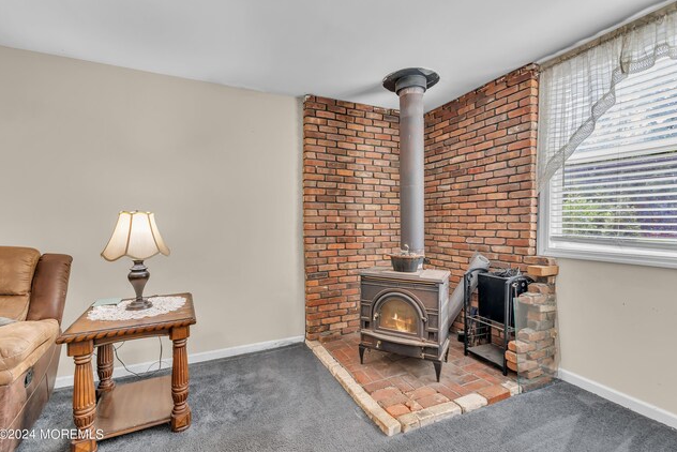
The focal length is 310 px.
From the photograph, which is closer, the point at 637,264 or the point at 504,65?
the point at 637,264

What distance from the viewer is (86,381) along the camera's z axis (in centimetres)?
155

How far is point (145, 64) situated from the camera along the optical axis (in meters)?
2.35

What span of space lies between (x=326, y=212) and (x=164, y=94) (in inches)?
66.3

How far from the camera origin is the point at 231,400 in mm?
2069

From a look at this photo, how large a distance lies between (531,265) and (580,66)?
1.43m

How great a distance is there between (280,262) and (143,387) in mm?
1369

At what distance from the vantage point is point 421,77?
244cm

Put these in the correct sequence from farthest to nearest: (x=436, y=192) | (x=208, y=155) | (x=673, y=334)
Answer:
(x=436, y=192) > (x=208, y=155) > (x=673, y=334)

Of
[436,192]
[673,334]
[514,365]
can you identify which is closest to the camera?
[673,334]

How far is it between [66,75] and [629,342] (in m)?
4.23

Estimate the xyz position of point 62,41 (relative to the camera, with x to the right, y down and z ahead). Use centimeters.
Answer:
(-183, -123, 205)

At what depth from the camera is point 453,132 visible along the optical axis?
3119 mm

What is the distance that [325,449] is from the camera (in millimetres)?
1621

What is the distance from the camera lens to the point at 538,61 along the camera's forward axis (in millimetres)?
2314

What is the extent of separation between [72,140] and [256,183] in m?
1.35

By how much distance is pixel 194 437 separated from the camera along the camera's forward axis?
171cm

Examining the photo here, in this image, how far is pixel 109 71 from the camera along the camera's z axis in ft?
7.71

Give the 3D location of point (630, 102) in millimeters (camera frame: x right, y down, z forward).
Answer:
(1850, -784, 1940)

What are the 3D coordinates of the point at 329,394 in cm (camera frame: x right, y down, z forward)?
(-6, 117, 213)

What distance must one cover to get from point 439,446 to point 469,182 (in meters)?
2.18

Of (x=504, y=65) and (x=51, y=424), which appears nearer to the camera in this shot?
(x=51, y=424)
